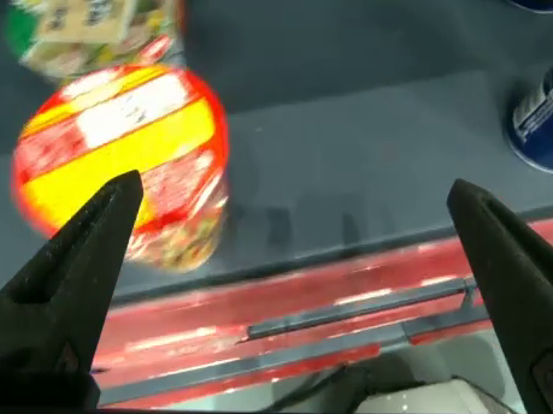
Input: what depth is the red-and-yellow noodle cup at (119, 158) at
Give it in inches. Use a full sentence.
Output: The picture puts the red-and-yellow noodle cup at (119, 158) at a depth of 6.6 in.
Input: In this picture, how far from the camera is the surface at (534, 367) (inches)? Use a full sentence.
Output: The z-distance from the camera to the surface at (534, 367) is 3.4 in.
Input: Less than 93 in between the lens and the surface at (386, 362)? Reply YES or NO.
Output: YES.
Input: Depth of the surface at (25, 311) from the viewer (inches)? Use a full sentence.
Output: The camera depth at the surface at (25, 311) is 2.9 in.
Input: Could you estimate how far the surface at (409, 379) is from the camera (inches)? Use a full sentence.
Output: The distance between the lens and the surface at (409, 379) is 40.3 in.
